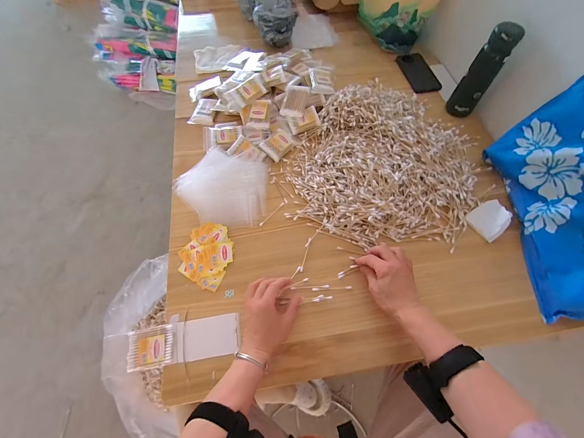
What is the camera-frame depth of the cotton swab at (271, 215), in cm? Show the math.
Opposite edges: (258, 226), (284, 202)
Real size parallel to the image plane ~ 7.5 cm
Size in pixels = sqrt((284 - 258)**2 + (226 - 202)**2) = 35 px
Focal length ~ 260 px
Depth = focal length * real size / size in pixels = 260 * 7.5 / 35 = 55.7 cm
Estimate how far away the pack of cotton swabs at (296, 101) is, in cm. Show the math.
Opposite edges: (299, 85), (289, 117)
Real size parallel to the image plane ~ 8.2 cm
Size in pixels = sqrt((299 - 289)**2 + (117 - 85)**2) = 34 px
Depth = focal length * real size / size in pixels = 260 * 8.2 / 34 = 62.7 cm
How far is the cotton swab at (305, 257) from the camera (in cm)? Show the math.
Opposite edges: (310, 237), (300, 272)
Real size parallel to the image plane ~ 7.2 cm
Size in pixels = sqrt((310 - 300)**2 + (272 - 237)**2) = 36 px
Depth = focal length * real size / size in pixels = 260 * 7.2 / 36 = 52.0 cm
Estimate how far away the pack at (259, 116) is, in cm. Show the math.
Opposite edges: (257, 100), (257, 129)
Real size parallel to the image plane ~ 7.4 cm
Size in pixels = 129 - 100 = 29 px
Depth = focal length * real size / size in pixels = 260 * 7.4 / 29 = 66.3 cm
